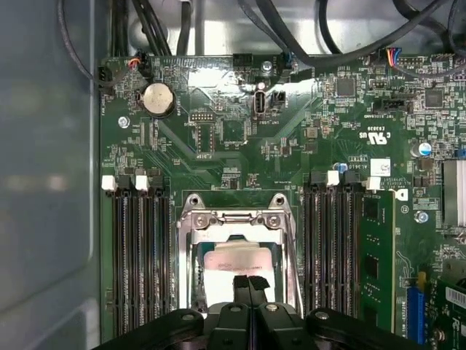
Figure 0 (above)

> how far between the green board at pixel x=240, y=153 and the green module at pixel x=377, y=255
10.2 centimeters.
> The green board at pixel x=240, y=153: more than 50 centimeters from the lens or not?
No.
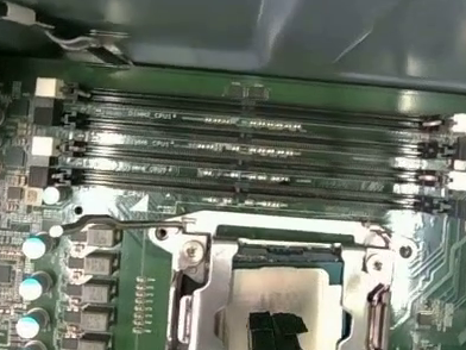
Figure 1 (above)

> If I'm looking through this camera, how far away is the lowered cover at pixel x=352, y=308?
17.7 centimeters.
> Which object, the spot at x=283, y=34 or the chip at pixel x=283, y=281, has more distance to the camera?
The chip at pixel x=283, y=281.
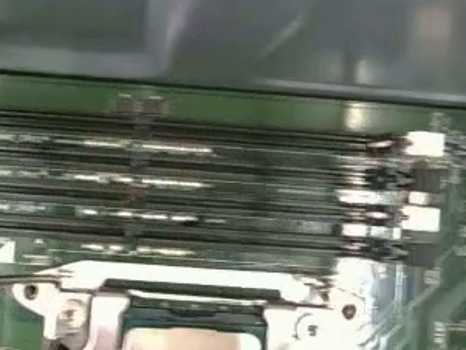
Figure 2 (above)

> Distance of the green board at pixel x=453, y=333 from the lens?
19.6 centimeters.
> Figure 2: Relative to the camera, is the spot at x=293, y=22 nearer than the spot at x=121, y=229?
Yes.
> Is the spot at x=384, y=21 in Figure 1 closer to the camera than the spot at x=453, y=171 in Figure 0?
Yes.
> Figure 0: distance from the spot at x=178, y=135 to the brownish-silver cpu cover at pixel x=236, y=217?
6.6 centimeters.
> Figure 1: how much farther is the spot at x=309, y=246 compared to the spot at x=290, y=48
3.3 centimeters.
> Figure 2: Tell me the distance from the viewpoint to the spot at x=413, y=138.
17.7 centimeters.
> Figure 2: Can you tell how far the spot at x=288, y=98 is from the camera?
18.7 centimeters.
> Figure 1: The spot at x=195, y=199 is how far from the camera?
18.0 centimeters.
